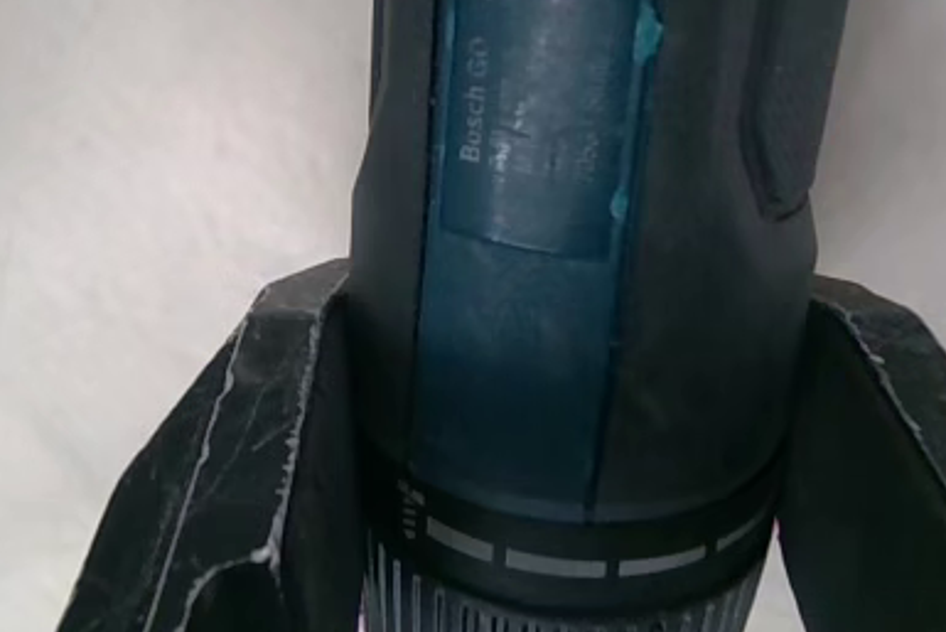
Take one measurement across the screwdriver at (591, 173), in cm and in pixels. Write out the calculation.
True size ≈ 3.4 cm
Endpoints: (364, 160), (810, 187)
Apparent size = √((810 - 364)² + (187 - 160)²) = 447 px
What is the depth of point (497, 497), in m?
0.073
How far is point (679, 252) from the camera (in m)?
0.066
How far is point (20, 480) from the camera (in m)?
0.138
